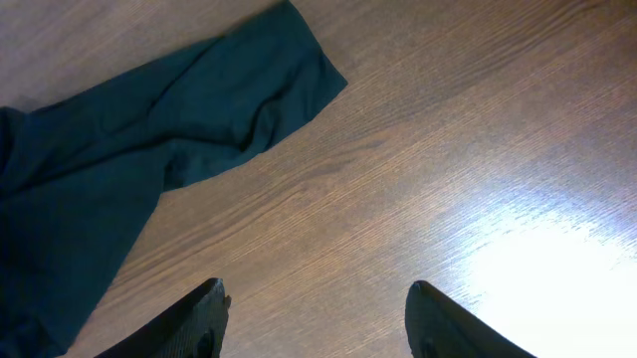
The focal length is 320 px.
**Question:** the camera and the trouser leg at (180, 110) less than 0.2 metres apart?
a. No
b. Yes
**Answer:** a. No

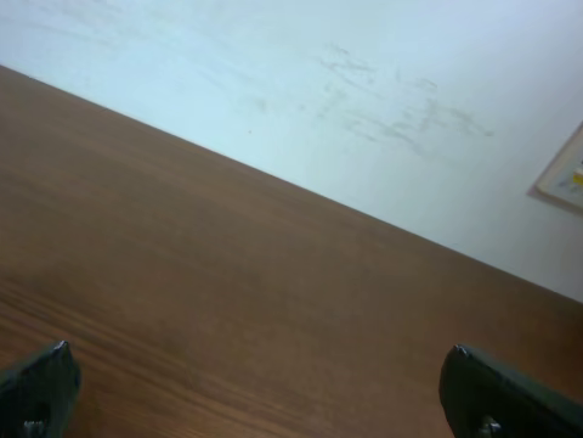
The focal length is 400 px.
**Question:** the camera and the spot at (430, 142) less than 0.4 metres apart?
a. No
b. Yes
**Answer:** a. No

